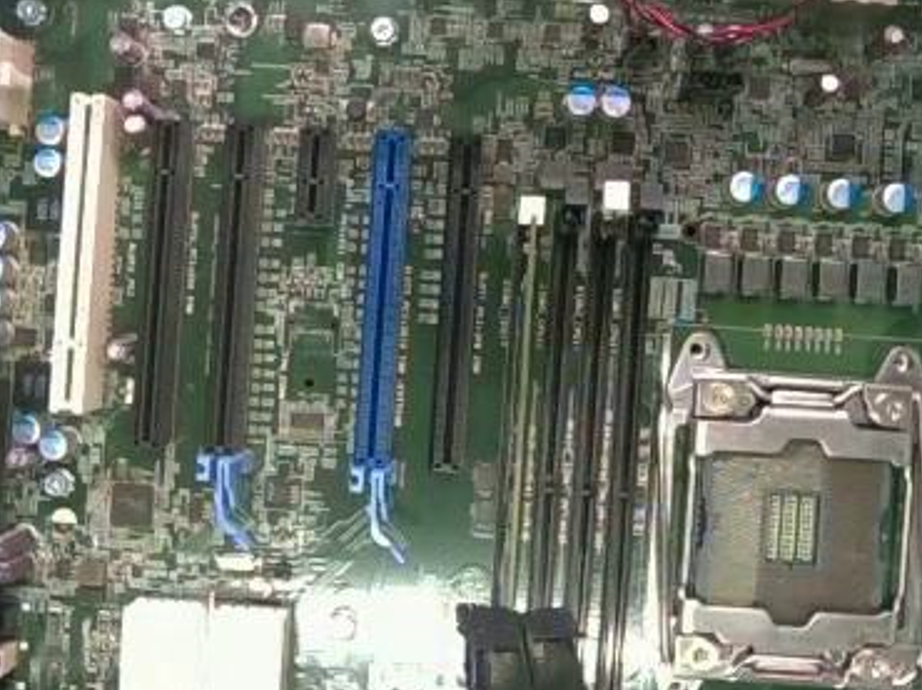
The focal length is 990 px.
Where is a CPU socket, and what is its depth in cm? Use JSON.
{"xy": [803, 551], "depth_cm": 26.7}
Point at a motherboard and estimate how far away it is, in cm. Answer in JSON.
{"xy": [414, 302], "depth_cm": 27.3}
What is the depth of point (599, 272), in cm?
27.0
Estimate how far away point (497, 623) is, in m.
0.13
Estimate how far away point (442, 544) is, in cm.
27.1
